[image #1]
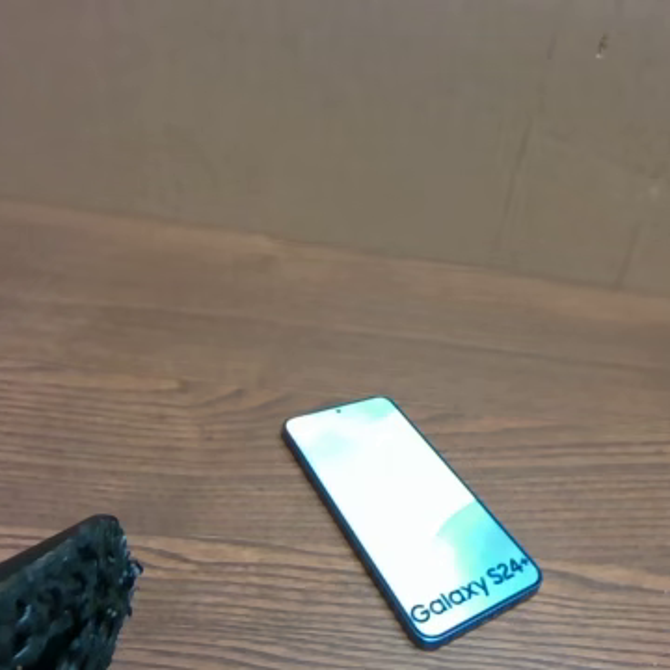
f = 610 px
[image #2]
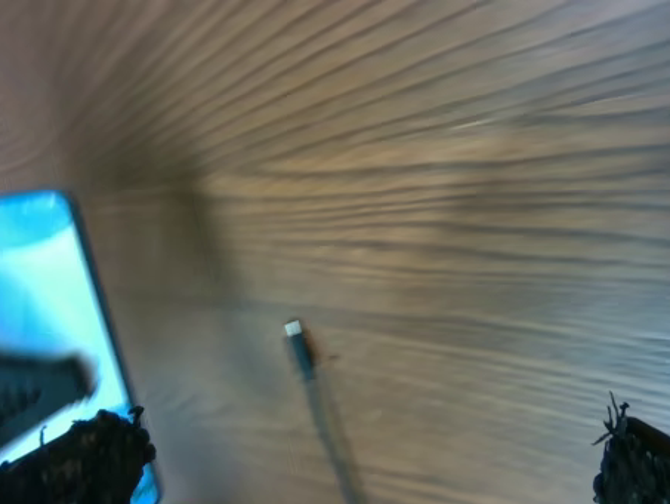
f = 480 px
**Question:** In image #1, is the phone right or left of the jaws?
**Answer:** right

